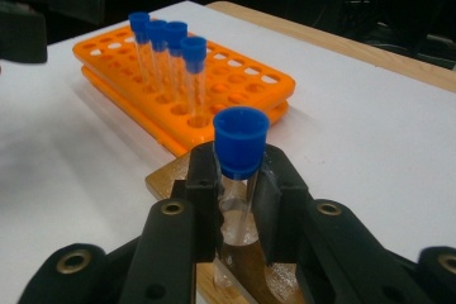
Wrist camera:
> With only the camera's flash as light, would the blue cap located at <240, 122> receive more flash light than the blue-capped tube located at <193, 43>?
yes
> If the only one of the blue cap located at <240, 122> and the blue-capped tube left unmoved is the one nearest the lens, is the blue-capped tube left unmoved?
no
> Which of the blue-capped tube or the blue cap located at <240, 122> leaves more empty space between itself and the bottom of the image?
the blue-capped tube
